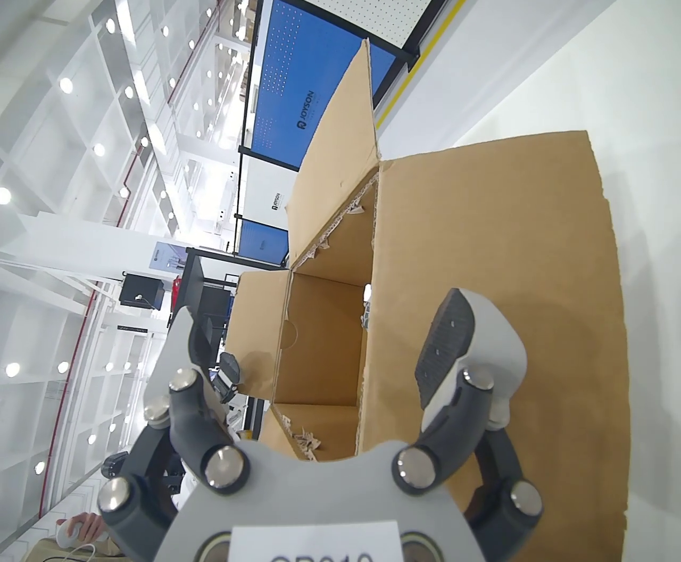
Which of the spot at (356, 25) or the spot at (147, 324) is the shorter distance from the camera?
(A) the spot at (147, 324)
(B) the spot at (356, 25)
B

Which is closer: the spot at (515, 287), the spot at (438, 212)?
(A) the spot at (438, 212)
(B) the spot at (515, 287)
B

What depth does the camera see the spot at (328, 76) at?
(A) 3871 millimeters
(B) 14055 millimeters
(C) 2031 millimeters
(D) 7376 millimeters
C

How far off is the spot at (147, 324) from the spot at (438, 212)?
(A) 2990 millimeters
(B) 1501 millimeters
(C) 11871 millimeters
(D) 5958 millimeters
D

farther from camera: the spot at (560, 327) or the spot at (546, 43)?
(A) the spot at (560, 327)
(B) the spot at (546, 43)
B

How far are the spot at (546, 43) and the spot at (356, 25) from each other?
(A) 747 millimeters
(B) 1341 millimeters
B

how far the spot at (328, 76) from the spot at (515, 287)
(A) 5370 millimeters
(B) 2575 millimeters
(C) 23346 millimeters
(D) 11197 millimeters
B

